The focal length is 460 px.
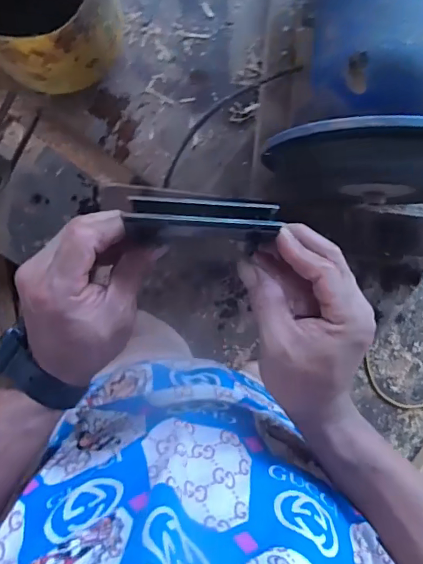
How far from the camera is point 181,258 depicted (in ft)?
4.536

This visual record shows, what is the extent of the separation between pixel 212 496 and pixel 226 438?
1.98 inches

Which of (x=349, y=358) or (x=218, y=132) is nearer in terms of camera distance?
(x=349, y=358)

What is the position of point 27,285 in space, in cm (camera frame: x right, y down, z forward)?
(-11.9, 0.1, 30.5)

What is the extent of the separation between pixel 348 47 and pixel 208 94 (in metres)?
0.234

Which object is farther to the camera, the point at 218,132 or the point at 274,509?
the point at 218,132

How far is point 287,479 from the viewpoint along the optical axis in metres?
0.341

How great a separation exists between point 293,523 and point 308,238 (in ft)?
0.635

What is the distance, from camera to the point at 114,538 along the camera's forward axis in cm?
27.2

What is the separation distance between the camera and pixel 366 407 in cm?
144.1

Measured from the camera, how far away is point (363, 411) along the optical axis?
57.00 inches

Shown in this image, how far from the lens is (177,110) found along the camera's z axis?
0.570 m

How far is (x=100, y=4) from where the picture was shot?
1.483 ft

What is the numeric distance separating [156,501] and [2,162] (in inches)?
43.01

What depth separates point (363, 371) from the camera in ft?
4.678

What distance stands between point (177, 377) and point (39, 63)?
35.0cm

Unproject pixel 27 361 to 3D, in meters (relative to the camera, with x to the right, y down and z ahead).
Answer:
(-0.133, 0.057, 0.342)

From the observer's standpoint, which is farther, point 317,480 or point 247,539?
point 317,480

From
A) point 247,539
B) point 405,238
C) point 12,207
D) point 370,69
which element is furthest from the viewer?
point 12,207

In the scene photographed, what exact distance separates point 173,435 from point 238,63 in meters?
0.463

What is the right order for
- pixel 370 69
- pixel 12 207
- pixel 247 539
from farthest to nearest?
pixel 12 207
pixel 370 69
pixel 247 539

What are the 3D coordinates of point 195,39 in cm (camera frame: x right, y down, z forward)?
(-2.0, -31.2, 56.8)

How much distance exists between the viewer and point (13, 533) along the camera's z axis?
12.96 inches
